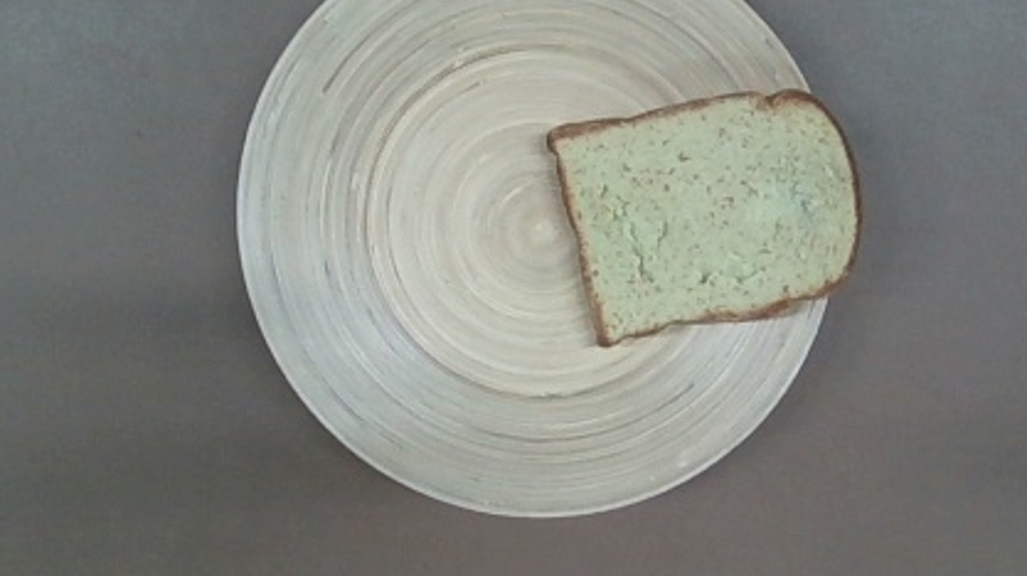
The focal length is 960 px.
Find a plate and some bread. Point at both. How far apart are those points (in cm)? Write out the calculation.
Plate: at (405, 230), depth ≈ 51.0 cm
Bread: at (715, 212), depth ≈ 47.4 cm
Gap in the image plane ≈ 16.0 cm
Depth gap = 51.0 - 47.4 = 3.6 cm
Straight-line distance = √(gap in the image plane² + depth gap²) = √(16.0² + 3.6²) = 16.4 cm
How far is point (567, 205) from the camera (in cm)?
49.4
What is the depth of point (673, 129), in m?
0.472
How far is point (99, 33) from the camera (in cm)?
50.1
